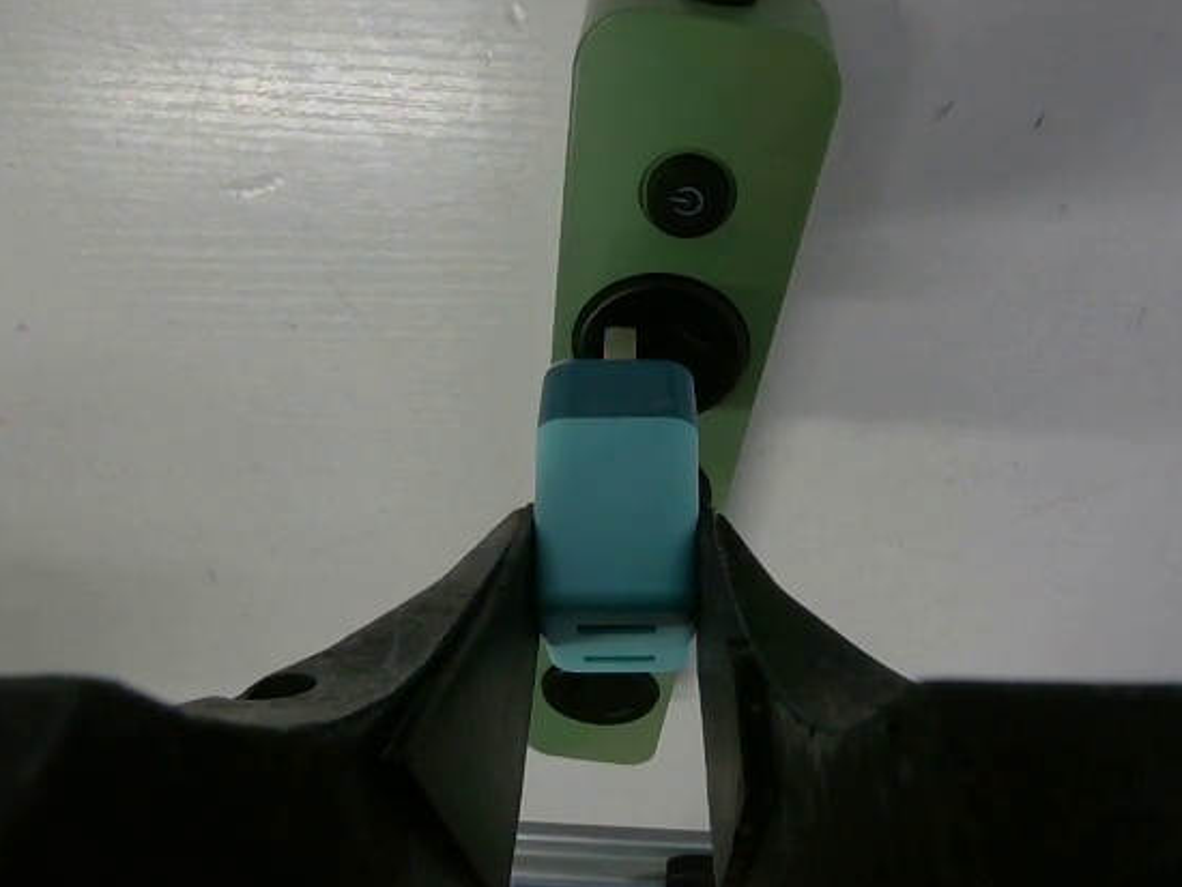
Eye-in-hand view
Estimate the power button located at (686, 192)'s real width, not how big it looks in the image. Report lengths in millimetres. Around 16 millimetres
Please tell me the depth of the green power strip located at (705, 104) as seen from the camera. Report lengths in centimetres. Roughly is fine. Around 14 centimetres
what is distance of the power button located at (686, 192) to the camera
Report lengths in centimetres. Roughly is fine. Around 15 centimetres
